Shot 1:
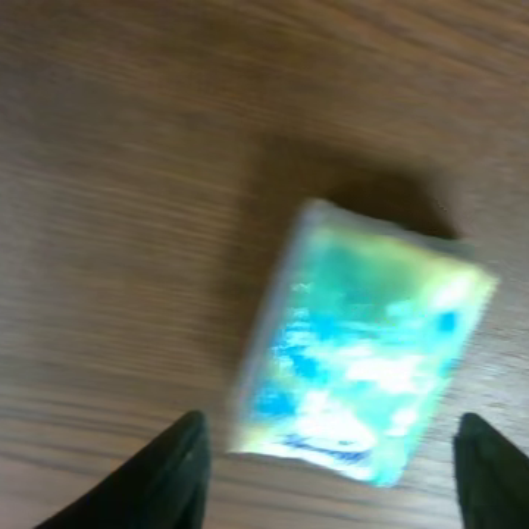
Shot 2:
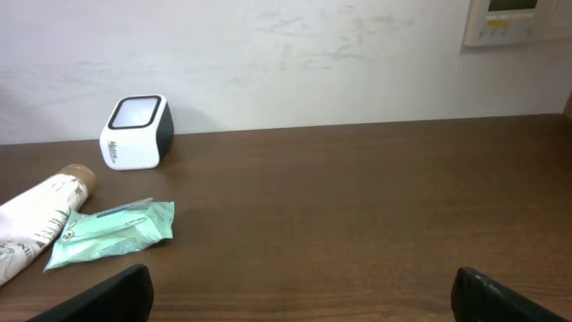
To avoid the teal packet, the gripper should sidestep right.
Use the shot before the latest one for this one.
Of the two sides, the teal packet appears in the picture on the right.
